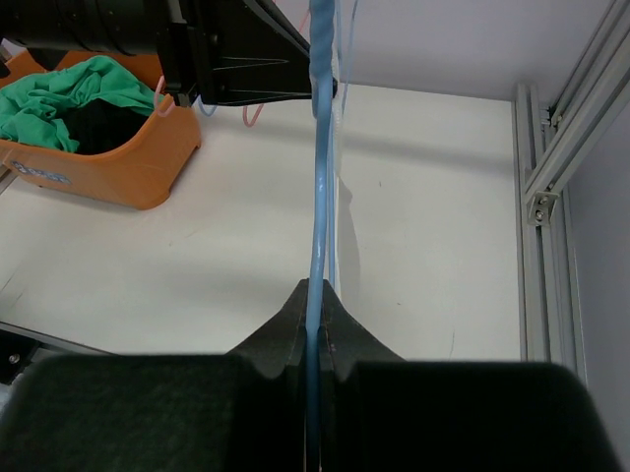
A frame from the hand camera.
the point at (159, 167) depth value: 68.6cm.
the point at (535, 59) depth value: 77.1cm.
the point at (601, 374) depth value: 50.7cm.
the point at (612, 286) depth value: 52.2cm.
the point at (176, 175) depth value: 77.9cm.
the point at (141, 259) depth value: 67.7cm.
the point at (535, 59) ↔ the point at (141, 259) distance: 85.9cm.
camera-to-point at (528, 331) distance: 54.1cm.
